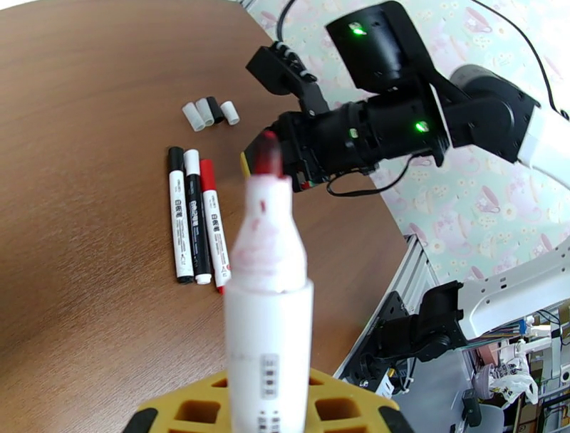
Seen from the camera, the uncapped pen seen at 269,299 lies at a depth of 0.045 meters.
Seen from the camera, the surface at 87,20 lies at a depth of 0.290 meters.
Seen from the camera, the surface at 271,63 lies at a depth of 0.252 meters.
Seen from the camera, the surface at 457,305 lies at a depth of 0.309 meters.
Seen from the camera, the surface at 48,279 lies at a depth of 0.188 meters.
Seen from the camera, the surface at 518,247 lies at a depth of 0.480 meters.
